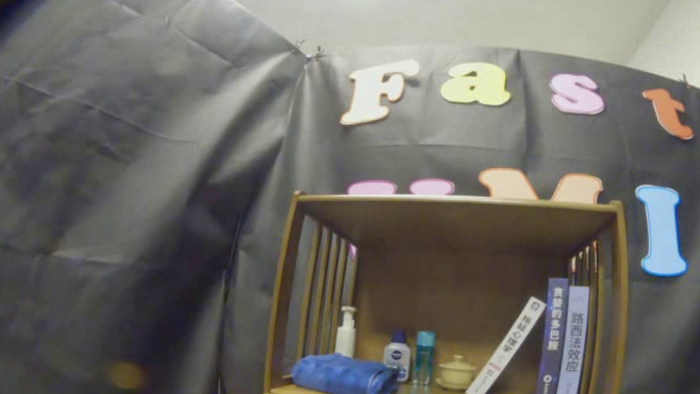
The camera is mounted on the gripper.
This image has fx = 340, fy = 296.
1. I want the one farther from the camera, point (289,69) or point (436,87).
point (289,69)
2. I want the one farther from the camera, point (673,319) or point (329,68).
point (329,68)
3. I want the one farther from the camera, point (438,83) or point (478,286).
point (438,83)
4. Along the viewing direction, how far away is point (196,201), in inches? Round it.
34
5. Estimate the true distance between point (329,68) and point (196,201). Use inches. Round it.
34
